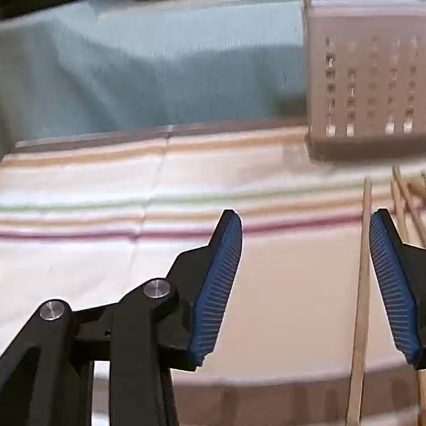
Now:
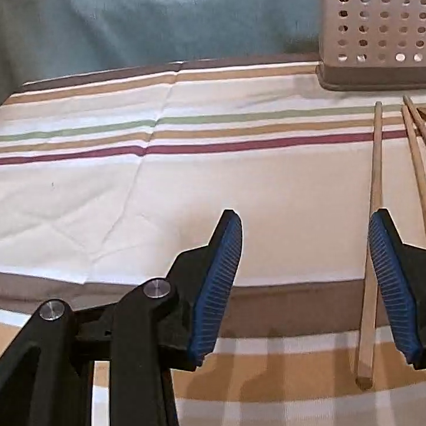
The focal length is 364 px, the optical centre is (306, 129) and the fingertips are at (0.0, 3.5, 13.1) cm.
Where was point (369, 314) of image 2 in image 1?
[355, 407]
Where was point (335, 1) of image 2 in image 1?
[322, 74]
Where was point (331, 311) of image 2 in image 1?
[320, 406]
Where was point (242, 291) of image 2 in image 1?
[235, 387]
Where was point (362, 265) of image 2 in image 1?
[349, 361]
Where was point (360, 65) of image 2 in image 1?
[348, 136]
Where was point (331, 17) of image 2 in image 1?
[318, 90]
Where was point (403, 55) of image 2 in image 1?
[392, 124]
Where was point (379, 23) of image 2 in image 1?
[367, 94]
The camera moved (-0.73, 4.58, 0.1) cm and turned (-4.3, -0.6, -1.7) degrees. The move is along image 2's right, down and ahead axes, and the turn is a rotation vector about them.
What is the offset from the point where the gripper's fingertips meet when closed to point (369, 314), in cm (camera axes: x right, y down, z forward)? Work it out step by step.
Same point in image 1: (355, 407)
Lens distortion: too large to triangulate
Estimated depth ≈ 15.9 cm
Right of the camera ≈ 3.1 cm
Down from the camera ≈ 9.0 cm
From the fingertips = (right, down, depth) - fingertips = (3.1, 9.0, 15.9) - (0.0, 3.5, 13.1) = (3.1, 5.5, 2.8) cm
Between the fingers? no
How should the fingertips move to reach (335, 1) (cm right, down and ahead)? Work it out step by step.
Same point in image 1: (322, 74)
Lens distortion: too large to triangulate
Estimated depth ≈ 31.7 cm
Right of the camera ≈ 2.6 cm
Down from the camera ≈ -11.7 cm
From the fingertips = (right, down, depth) - fingertips = (2.6, -11.7, 31.7) - (0.0, 3.5, 13.1) = (2.6, -15.2, 18.6) cm
Between the fingers? no
